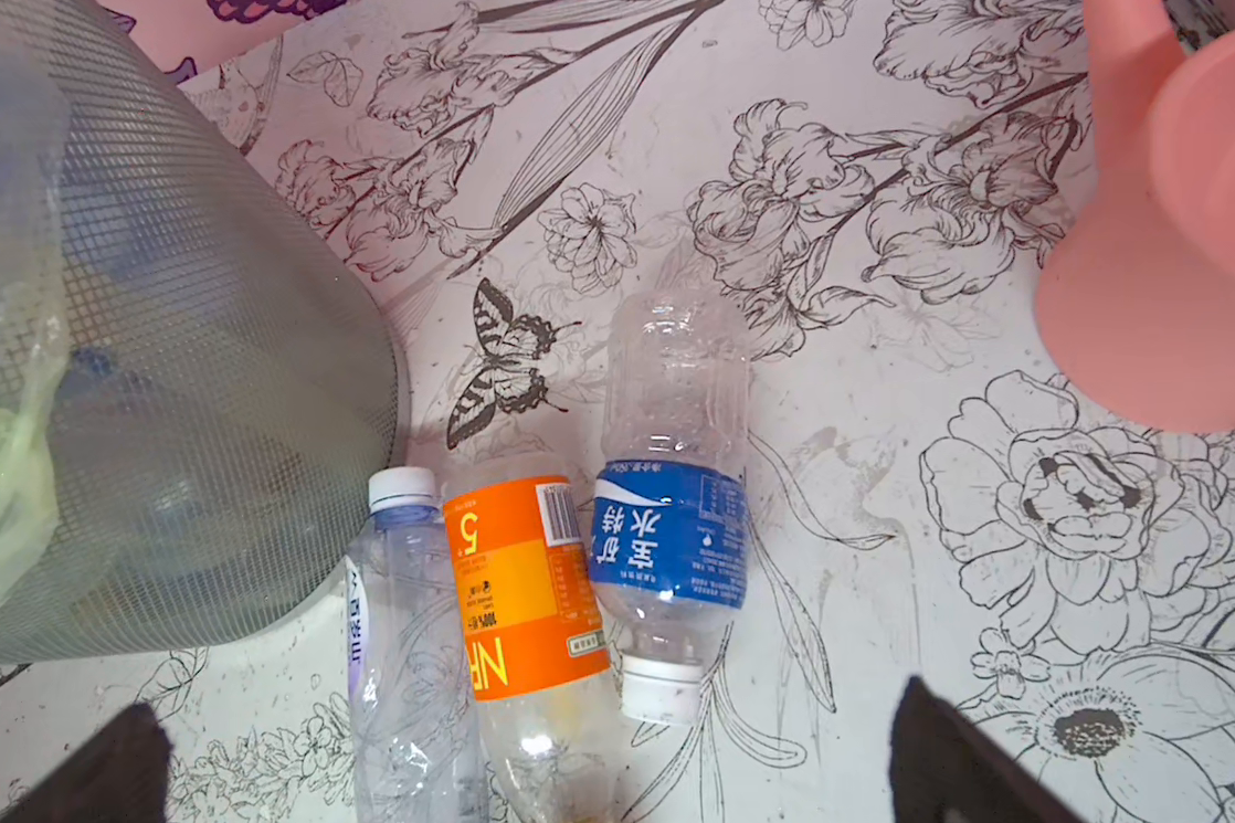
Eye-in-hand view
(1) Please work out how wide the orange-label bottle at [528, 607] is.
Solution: 54 mm.
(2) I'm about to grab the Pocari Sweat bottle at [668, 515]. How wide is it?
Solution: 61 mm.
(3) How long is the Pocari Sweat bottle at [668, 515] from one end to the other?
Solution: 192 mm.
